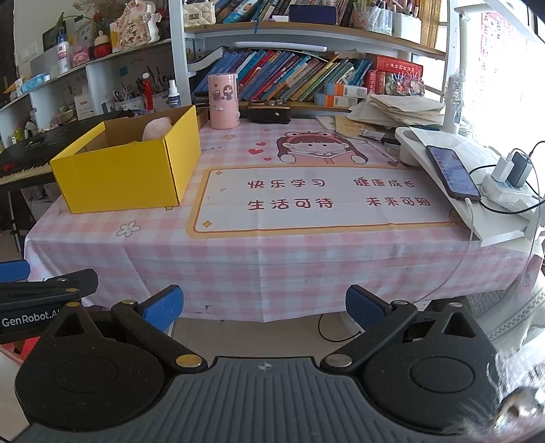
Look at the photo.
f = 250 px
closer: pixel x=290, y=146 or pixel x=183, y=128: pixel x=183, y=128
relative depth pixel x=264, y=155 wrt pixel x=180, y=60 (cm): -11.1
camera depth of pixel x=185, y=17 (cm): 56.4
